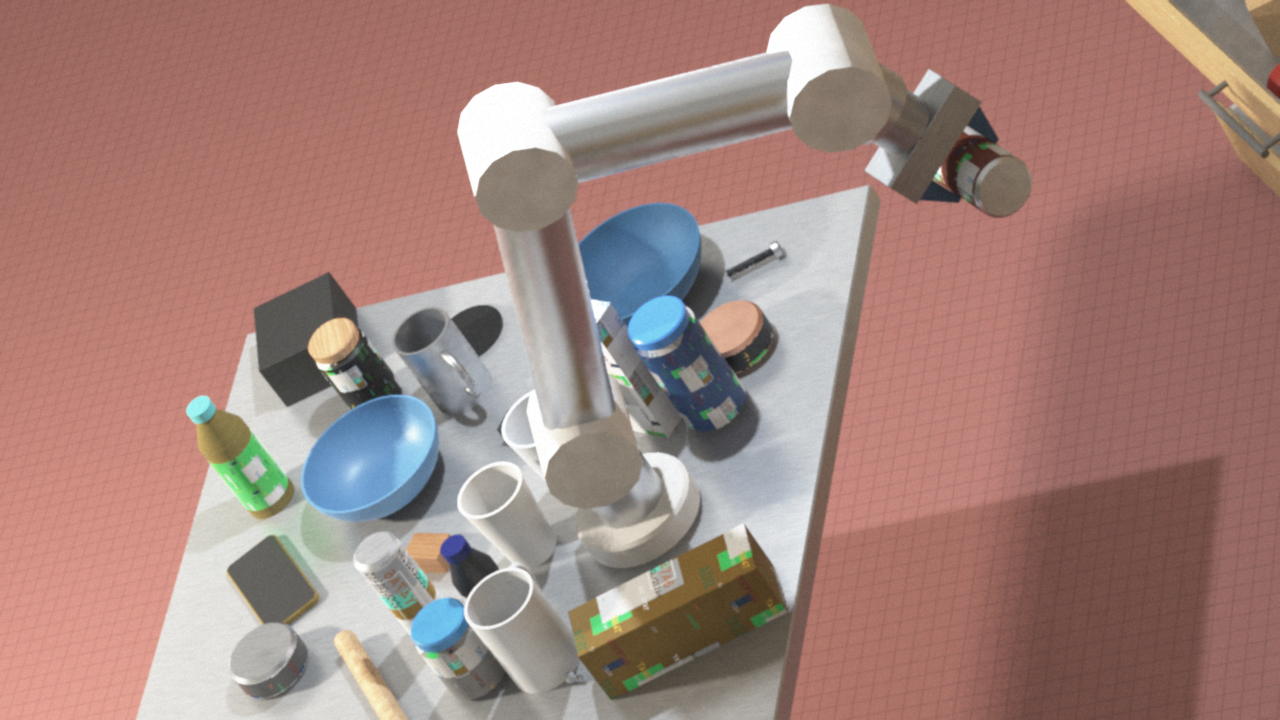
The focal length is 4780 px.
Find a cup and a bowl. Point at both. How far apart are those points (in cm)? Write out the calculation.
Cup: at (507, 514), depth ≈ 509.3 cm
Bowl: at (372, 459), depth ≈ 540.1 cm
Difference in the image plane ≈ 16.9 cm
Depth difference = 540.1 − 509.3 = 30.8 cm
Distance = √(difference in the image plane² + depth difference²) = √(16.9² + 30.8²) = 35.1 cm
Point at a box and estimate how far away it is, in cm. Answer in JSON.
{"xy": [294, 334], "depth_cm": 552.6}
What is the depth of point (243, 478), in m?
5.39
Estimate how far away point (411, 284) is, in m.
6.68
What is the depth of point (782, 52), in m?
4.79
